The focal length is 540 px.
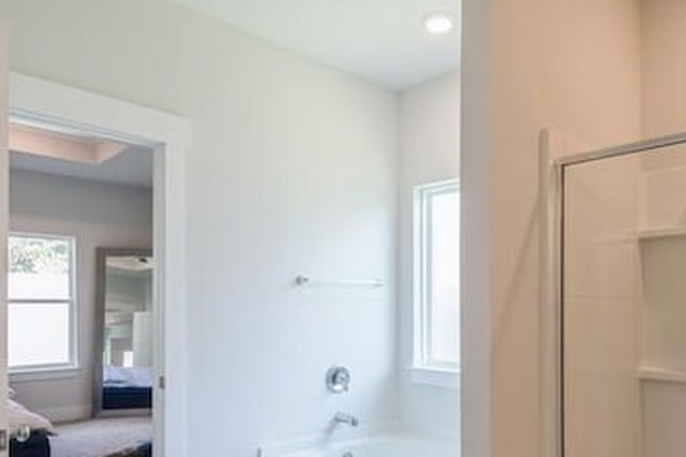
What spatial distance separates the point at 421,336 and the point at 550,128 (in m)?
1.89

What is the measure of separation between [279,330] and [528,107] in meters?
1.80

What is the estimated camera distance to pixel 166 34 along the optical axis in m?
2.70

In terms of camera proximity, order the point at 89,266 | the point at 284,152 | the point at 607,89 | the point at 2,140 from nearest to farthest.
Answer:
the point at 2,140
the point at 607,89
the point at 284,152
the point at 89,266

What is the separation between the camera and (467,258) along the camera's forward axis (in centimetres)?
158

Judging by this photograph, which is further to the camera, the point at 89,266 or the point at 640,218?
the point at 89,266

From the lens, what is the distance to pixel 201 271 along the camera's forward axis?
8.79ft

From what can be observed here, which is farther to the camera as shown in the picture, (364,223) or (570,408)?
(364,223)

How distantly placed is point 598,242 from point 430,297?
5.33ft

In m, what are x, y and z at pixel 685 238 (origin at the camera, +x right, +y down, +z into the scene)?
(1.30, 0.04, 1.94)

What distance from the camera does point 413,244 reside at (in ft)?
11.2

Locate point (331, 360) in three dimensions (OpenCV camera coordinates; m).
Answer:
(-0.06, 0.77, 3.10)

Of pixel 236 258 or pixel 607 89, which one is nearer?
pixel 607 89

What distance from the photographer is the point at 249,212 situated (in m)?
2.87

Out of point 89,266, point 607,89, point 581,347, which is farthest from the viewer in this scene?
point 89,266

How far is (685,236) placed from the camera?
6.34 ft

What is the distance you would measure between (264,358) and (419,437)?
109 centimetres

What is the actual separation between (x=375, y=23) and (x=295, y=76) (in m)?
0.56

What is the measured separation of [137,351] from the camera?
6.26 metres

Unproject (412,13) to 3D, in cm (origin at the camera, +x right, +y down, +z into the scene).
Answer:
(34, -101, 269)

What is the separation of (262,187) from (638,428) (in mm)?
2094

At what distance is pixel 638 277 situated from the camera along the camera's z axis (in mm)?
2007

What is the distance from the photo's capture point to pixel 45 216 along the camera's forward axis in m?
5.97
